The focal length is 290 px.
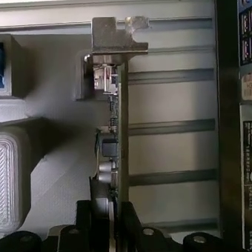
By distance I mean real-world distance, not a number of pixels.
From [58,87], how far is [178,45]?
0.098 meters

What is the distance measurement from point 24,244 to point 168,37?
18.6 cm

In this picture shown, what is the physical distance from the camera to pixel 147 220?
232 millimetres

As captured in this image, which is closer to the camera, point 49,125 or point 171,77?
point 49,125

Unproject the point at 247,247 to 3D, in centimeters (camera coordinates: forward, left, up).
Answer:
(23.0, -8.8, -8.9)

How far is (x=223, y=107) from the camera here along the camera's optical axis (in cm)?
22.3

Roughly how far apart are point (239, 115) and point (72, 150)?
0.407ft

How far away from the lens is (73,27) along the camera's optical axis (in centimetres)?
21.8

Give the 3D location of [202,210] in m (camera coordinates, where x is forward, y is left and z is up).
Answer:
(0.240, -0.059, -0.066)

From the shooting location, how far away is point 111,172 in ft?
0.486

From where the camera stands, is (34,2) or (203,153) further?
(203,153)

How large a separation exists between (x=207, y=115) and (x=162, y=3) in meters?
0.093

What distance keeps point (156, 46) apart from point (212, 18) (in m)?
0.047

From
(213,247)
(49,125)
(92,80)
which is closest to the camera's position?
(213,247)

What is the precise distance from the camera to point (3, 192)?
7.4cm

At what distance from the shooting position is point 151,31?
9.00 inches

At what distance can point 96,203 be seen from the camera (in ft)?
0.462

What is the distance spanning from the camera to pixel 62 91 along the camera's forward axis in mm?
213

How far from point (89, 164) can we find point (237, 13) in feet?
0.503

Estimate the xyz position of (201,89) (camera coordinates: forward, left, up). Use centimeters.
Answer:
(23.6, -5.7, 2.8)

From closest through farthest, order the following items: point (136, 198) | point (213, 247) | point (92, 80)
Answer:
point (213, 247), point (92, 80), point (136, 198)

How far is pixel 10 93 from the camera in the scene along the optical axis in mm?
171

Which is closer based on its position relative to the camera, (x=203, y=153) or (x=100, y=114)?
(x=100, y=114)
